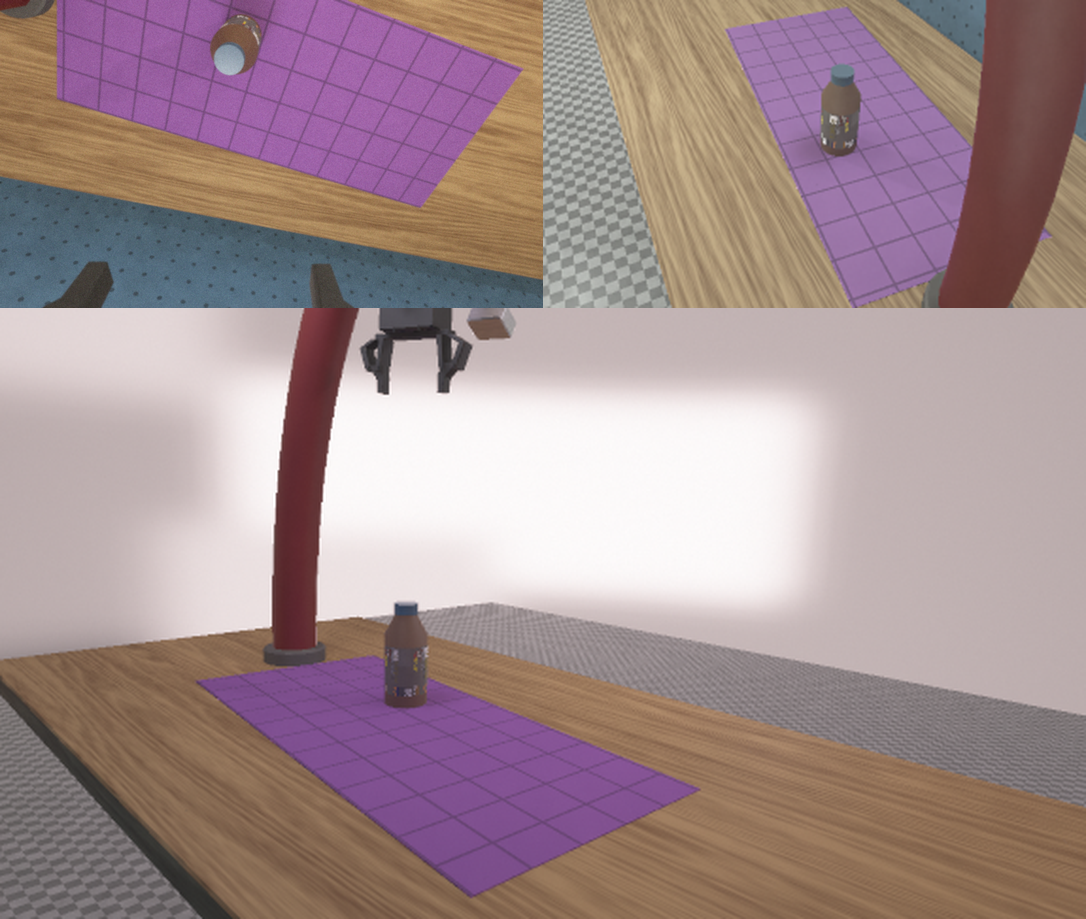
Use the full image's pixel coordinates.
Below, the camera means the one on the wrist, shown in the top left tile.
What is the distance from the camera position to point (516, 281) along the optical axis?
92.2 centimetres

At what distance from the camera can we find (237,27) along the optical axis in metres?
0.345

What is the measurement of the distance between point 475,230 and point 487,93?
0.879ft

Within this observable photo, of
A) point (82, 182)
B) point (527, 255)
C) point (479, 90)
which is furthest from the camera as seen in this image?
point (527, 255)

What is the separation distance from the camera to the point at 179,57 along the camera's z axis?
45.1 centimetres

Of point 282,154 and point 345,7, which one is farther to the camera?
point 282,154

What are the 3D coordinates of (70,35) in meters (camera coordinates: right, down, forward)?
(-0.270, -0.159, 0.440)

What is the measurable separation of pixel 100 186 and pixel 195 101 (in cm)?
24.7

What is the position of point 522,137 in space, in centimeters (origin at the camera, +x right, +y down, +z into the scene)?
(38.3, -2.5, 50.1)

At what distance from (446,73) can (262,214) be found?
0.366 metres

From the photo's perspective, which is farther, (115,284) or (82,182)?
(115,284)

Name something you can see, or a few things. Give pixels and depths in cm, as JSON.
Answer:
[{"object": "bottle", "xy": [236, 45], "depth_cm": 32.6}]

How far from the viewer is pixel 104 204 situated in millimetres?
814

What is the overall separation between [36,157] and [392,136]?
0.579 m

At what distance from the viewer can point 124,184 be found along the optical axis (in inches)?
22.31

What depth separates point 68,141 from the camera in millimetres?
526

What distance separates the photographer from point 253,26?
392mm

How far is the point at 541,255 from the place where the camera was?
626 mm
